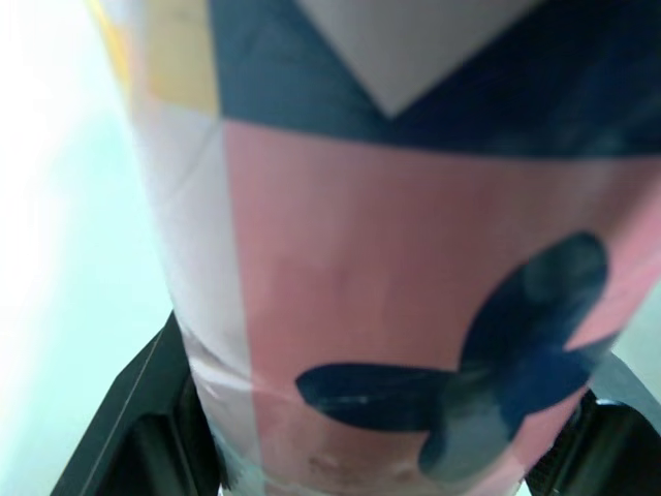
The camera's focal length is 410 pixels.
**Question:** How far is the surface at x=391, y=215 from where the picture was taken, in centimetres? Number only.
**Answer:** 4.7

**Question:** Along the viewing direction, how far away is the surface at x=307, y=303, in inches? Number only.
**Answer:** 2.0

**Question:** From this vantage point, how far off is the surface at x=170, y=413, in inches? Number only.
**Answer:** 2.3

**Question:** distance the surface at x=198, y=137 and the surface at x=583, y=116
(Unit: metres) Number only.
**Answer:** 0.043

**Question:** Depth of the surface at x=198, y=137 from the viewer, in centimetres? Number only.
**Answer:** 4.7

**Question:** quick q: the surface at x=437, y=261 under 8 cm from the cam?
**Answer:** Yes

